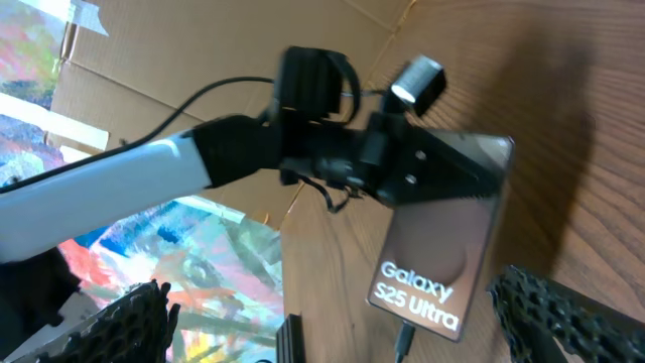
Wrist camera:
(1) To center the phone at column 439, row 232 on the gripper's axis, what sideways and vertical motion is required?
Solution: 95 millimeters to the right and 75 millimeters down.
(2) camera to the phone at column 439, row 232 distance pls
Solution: 261 millimeters.
